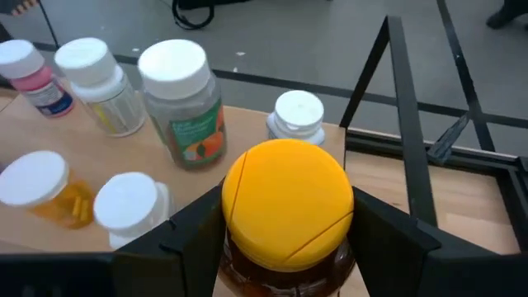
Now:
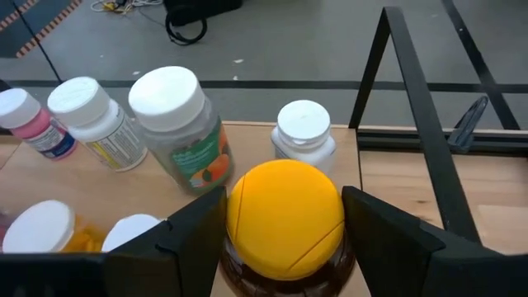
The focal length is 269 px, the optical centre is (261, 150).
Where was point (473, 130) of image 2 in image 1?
[452, 145]
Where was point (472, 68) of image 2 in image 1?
[462, 94]
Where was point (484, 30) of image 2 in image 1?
[479, 60]
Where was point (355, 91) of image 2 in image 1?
[348, 98]
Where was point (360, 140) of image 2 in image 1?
[348, 140]
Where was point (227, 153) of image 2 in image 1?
[222, 132]
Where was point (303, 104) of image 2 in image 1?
[300, 94]
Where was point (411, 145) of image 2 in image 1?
[394, 151]
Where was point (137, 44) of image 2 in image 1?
[140, 20]
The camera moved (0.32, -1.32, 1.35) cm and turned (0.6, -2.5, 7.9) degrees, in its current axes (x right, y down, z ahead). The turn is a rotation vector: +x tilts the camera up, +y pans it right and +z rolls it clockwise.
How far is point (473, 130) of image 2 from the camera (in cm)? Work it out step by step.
In image 1: (452, 145)
Lens distortion: small
Corrected for the turn = (452, 145) rotated by (-0.6, 2.5, -7.9) degrees = (468, 120)
Parallax in y = 120 - 130 = -10 px
Pixels from centre = 120 - 150 = -30 px
Depth = (focal length * move down - pixels from centre * move ahead) / parallax = (269 * (-1.32) - (-30) * 1.35) / (-10) = (-355.08 - (-40.5)) / (-10) = -314.58 / (-10) = 31.5 cm
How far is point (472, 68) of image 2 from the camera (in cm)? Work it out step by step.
In image 1: (462, 94)
Lens distortion: small
Corrected for the turn = (462, 94) rotated by (-0.6, 2.5, -7.9) degrees = (470, 66)
Parallax in x = 470 - 472 = -2 px, too small to triangulate
Depth by eye ~ 155.1 cm
